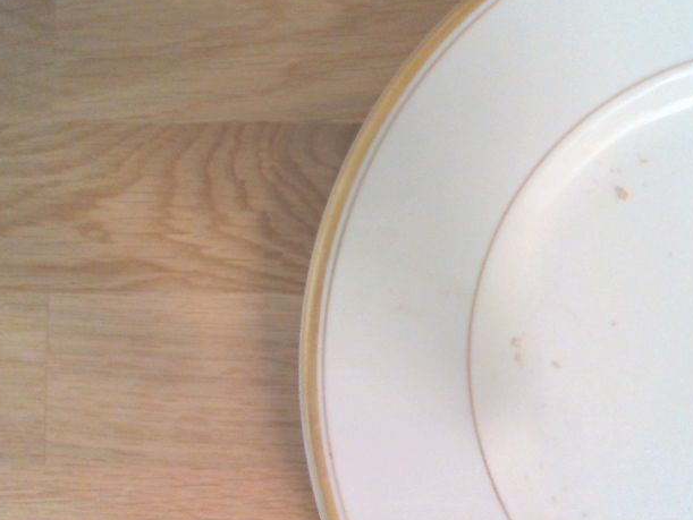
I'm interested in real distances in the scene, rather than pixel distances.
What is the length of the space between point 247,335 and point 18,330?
2.68 inches

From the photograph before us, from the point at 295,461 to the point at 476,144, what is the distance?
0.344 feet

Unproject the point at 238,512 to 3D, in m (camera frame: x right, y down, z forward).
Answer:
(-0.032, 0.074, 0.204)

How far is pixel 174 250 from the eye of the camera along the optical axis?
8.11 inches

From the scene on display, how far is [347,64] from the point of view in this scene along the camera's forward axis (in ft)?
0.676

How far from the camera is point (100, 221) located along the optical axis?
0.207 meters

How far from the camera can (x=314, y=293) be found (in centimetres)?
18.5

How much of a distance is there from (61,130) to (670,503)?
0.204 metres

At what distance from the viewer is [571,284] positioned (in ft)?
0.629

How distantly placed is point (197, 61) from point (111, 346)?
0.292ft

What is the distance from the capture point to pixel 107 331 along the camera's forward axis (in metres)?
0.206

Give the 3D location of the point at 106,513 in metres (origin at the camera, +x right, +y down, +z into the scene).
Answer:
(-0.071, 0.075, 0.205)

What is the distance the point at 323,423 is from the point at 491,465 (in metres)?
0.047

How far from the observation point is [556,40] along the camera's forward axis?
7.05 inches

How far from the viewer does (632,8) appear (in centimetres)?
17.8

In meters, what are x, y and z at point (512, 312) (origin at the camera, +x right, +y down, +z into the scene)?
(0.046, 0.014, 0.190)

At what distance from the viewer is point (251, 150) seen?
0.206 m

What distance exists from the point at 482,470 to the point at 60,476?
12.2 cm
